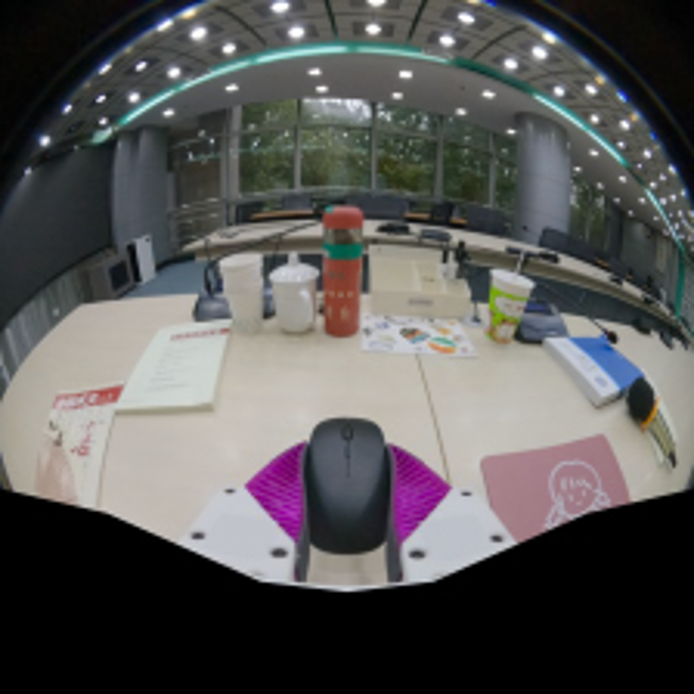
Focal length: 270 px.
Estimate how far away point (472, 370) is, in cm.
41.1
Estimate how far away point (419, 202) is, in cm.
463.2
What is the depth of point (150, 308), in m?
0.626
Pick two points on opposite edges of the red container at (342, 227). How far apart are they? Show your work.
Actual size ≈ 6.2 cm
Edges: (323, 272), (360, 272)
Size in the image = 360 − 323 = 37 px
